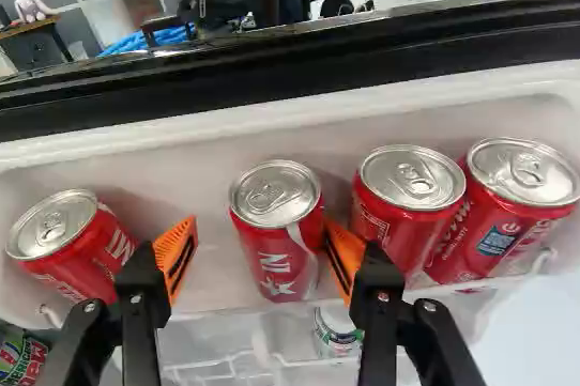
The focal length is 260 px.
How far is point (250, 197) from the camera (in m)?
0.146
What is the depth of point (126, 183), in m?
0.180
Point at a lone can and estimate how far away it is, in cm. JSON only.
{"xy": [77, 251], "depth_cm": 15.1}
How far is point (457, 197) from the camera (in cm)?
13.2
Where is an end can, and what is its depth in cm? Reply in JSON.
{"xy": [506, 214], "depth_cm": 12.8}
